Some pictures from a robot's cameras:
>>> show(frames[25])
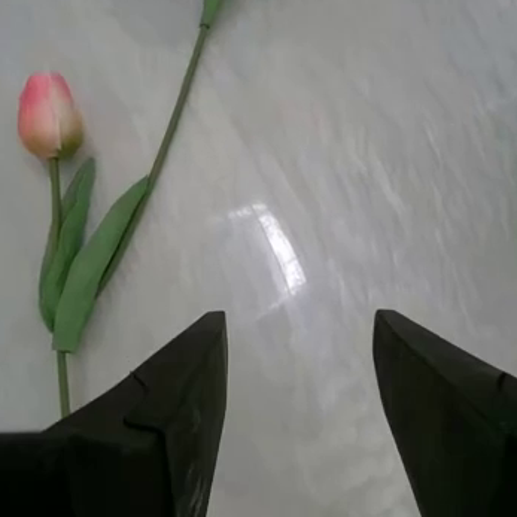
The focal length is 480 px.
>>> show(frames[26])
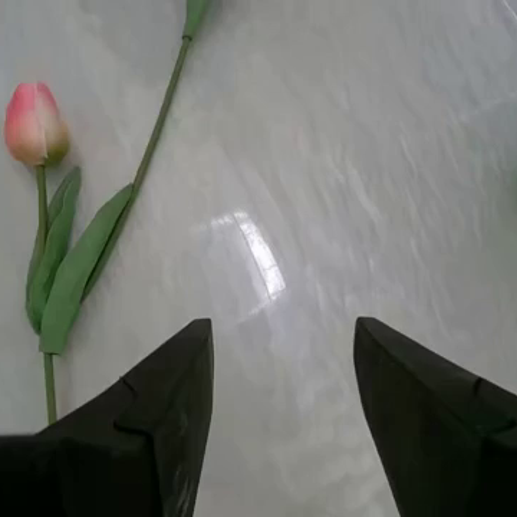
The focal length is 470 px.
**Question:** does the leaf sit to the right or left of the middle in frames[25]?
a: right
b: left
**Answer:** b

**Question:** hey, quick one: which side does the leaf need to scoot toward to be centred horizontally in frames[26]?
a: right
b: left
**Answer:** a

